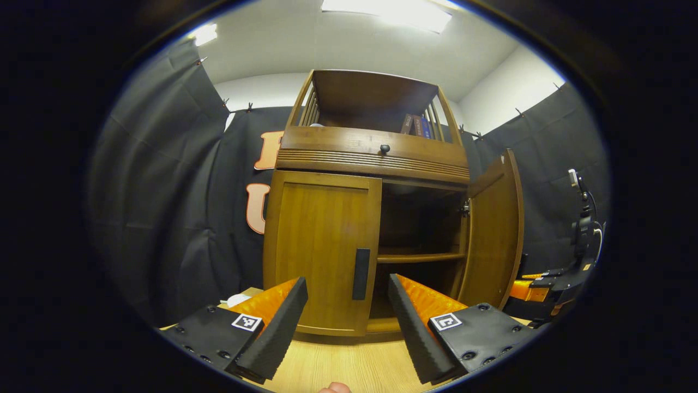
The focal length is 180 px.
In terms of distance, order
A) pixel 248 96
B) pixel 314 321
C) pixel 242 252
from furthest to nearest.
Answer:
pixel 248 96 → pixel 242 252 → pixel 314 321

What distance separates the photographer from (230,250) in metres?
0.83

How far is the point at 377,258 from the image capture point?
40.4 centimetres

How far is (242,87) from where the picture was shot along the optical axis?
58.70 inches

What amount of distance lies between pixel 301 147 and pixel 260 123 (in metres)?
0.86

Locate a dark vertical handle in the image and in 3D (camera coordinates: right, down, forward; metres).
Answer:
[360,274], at (0.029, 0.195, 0.363)

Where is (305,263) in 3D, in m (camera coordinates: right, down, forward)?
(-0.105, 0.181, 0.393)

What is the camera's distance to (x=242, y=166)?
3.042ft

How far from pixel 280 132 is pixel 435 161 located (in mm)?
938

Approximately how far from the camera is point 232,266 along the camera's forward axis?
31.80 inches

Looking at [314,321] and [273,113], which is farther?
[273,113]

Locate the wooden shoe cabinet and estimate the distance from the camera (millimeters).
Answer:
[371,158], 444 millimeters

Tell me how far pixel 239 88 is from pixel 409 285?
262.1 centimetres

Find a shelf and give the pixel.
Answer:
[420,256]

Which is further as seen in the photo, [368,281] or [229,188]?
[229,188]

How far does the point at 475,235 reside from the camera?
0.40 metres

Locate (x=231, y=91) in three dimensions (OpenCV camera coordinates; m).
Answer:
(-1.518, -1.591, 1.460)

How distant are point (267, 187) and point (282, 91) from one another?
1479 millimetres

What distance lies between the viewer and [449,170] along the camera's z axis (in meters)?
0.44

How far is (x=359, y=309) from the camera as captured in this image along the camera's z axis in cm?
37.4
